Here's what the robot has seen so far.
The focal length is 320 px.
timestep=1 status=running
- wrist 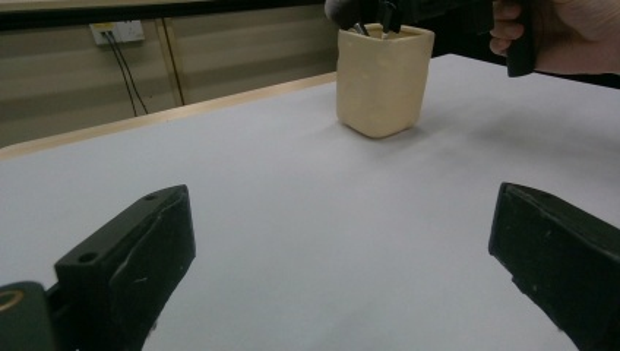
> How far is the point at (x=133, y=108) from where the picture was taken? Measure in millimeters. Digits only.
1345
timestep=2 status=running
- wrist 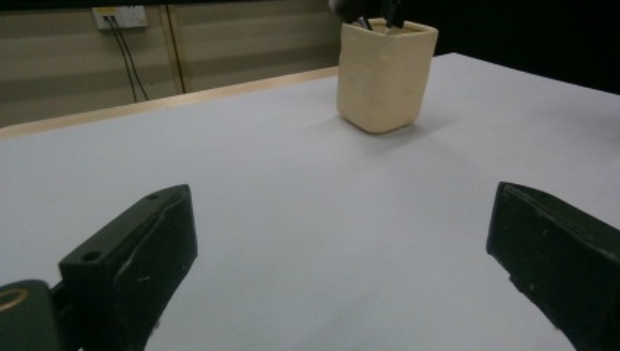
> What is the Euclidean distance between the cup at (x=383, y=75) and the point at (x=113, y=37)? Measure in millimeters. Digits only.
1279
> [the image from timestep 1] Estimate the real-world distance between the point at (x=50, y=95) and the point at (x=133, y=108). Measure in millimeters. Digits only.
277
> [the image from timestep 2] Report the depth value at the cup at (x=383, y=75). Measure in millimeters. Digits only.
319
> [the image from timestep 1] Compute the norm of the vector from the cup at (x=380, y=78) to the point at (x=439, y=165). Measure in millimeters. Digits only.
106
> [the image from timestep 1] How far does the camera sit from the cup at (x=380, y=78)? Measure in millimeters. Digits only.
317
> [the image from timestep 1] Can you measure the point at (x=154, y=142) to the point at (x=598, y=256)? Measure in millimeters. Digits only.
386
